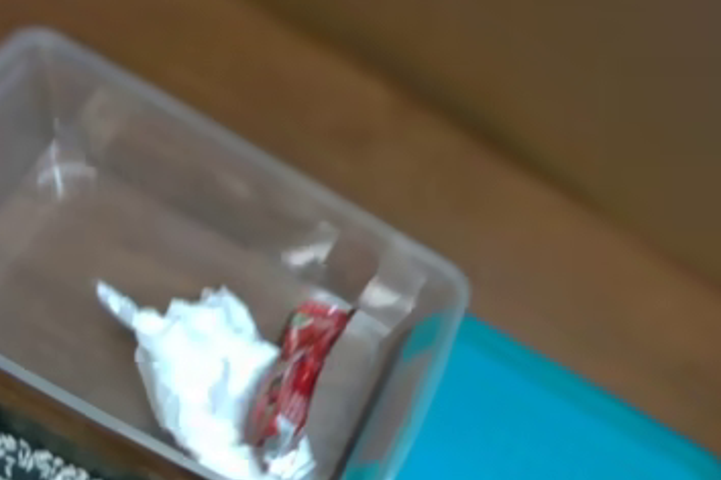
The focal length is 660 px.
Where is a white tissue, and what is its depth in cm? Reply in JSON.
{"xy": [204, 356], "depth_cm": 41.5}
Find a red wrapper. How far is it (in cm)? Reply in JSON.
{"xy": [316, 324], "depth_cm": 46.9}
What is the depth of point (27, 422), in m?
0.408
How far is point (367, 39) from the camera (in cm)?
55.6
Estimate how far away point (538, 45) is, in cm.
48.9
